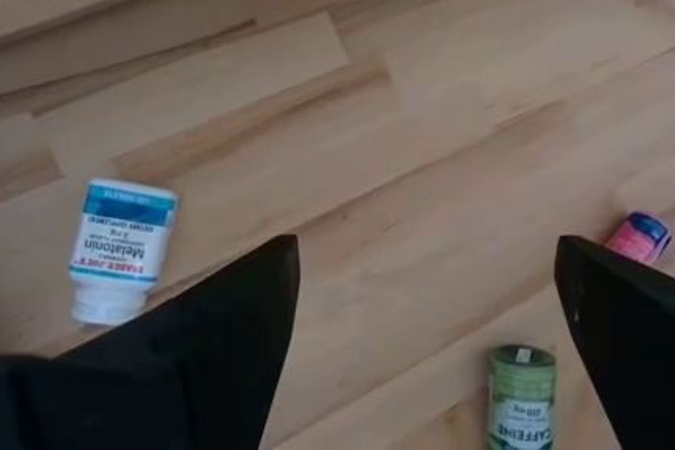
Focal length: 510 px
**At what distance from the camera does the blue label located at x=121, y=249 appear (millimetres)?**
299

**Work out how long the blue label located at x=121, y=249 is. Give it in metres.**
0.085

